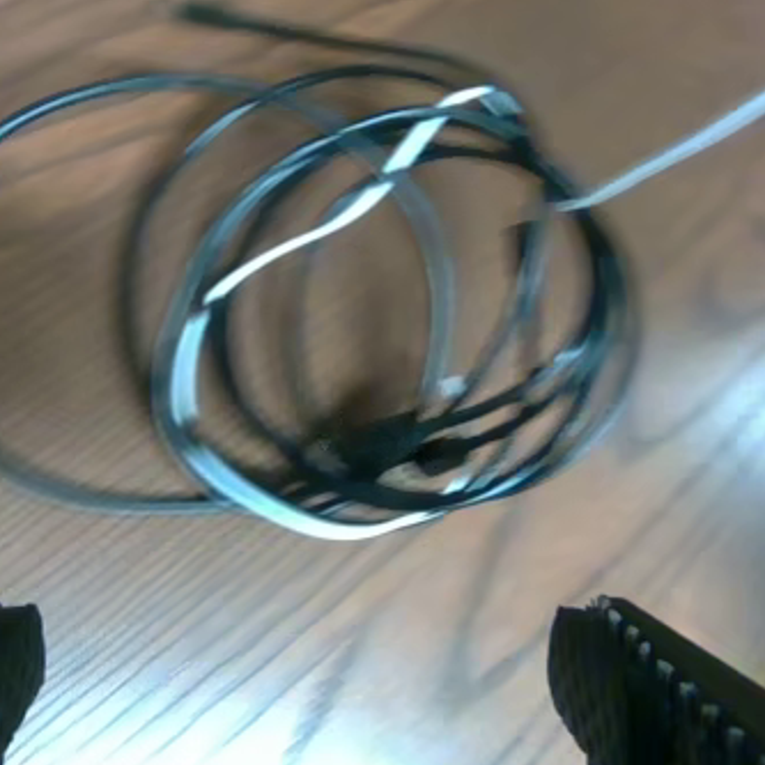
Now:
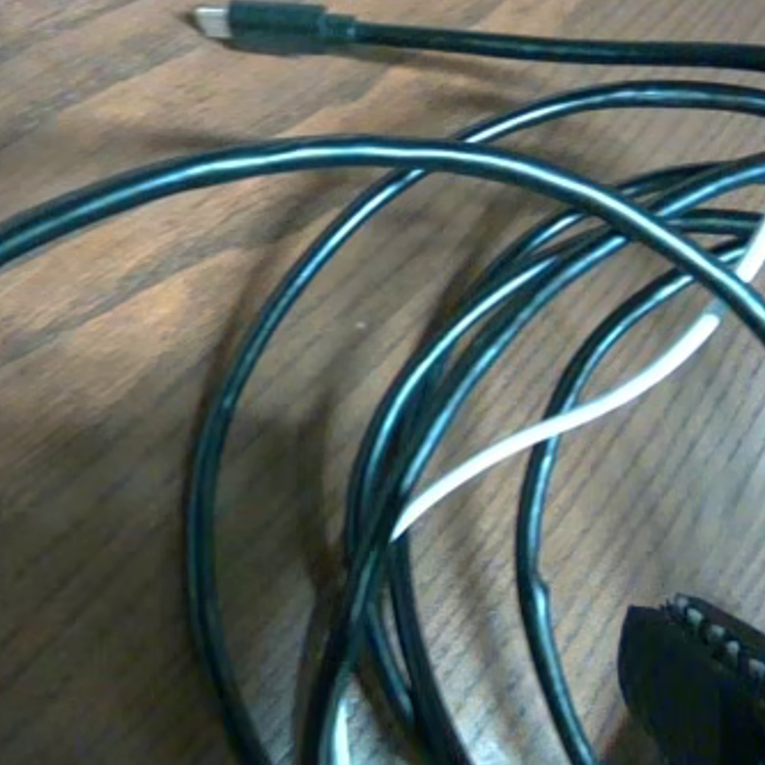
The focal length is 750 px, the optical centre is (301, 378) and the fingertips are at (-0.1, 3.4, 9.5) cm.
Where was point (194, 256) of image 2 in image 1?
[146, 133]
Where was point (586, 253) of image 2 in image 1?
[335, 154]
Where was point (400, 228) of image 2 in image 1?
[259, 133]
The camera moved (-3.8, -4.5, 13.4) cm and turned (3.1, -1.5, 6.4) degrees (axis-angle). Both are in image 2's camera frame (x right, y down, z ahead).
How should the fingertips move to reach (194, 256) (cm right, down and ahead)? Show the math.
In image 1: (146, 133)
Lens distortion: small
Corrected for the turn = (146, 133) rotated by (-3.1, 1.5, -6.4) degrees = (145, 195)
Shift in y = 195 − 256 = -61 px
Pixels from centre = 195 − 378 = -183 px
Depth = (focal length × move down − pixels from centre × move ahead) ÷ shift = (750 × (-4.5) − (-183) × 13.4) ÷ (-61) = (-3375 − (-2452.2)) ÷ (-61) = -922.8 ÷ (-61) = 15.1 cm
Right of the camera = (x − centre x) × depth ÷ focal length = (194 − 301) × 15.1 ÷ 750 = -2.2 cm
Down from the camera = (y − centre y) × depth ÷ focal length = (256 − 378) × 15.1 ÷ 750 = -2.5 cm
Offset = (right, down, depth) − fingertips = (-2.2, -2.5, 15.1) − (-0.1, 3.4, 9.5) = (-2.1, -5.9, 5.6) cm
If I closed now, would that point be between the fingertips? no
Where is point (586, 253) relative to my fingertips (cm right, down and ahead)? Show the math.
In image 1: (335, 154)
Lens distortion: small
Corrected for the turn = (335, 154) rotated by (-3.1, 1.5, -6.4) degrees = (331, 194)
Shift in x = 331 − 586 = -255 px
Pixels from centre = 331 − 301 = 30 px
Depth = (focal length × move right − pixels from centre × move ahead) ÷ shift = (750 × (-3.8) − 30 × 13.4) ÷ (-255) = (-2850 − 402) ÷ (-255) = -3252 ÷ (-255) = 12.8 cm
Right of the camera = (x − centre x) × depth ÷ focal length = (586 − 301) × 12.8 ÷ 750 = 4.9 cm
Down from the camera = (y − centre y) × depth ÷ focal length = (253 − 378) × 12.8 ÷ 750 = -2.1 cm
Offset = (right, down, depth) − fingertips = (4.9, -2.1, 12.8) − (-0.1, 3.4, 9.5) = (5.0, -5.5, 3.3) cm
If I closed now, would that point be between the fingertips? no
